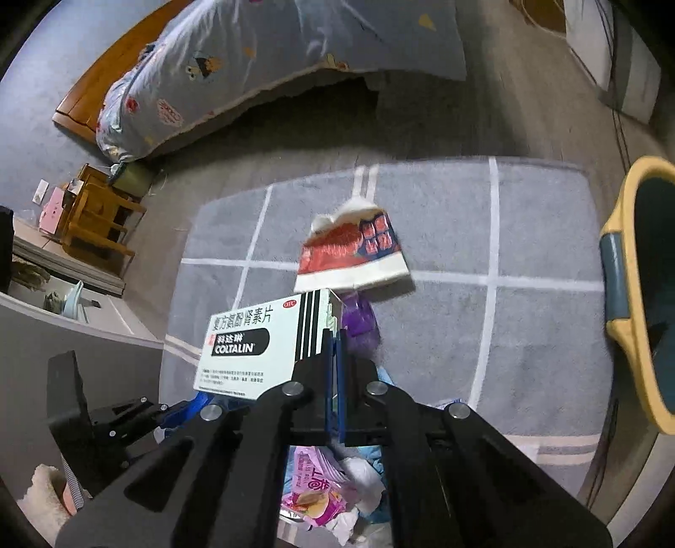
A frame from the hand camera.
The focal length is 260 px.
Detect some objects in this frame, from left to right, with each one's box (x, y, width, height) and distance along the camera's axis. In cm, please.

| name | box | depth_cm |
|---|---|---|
| white medicine box | [193, 289, 150, 111] | 16.6 |
| pink snack wrapper | [281, 446, 77, 80] | 14.0 |
| red and white wrapper | [294, 196, 115, 96] | 21.1 |
| purple wrapper | [340, 292, 40, 65] | 19.0 |
| crumpled white tissue | [340, 457, 45, 59] | 12.9 |

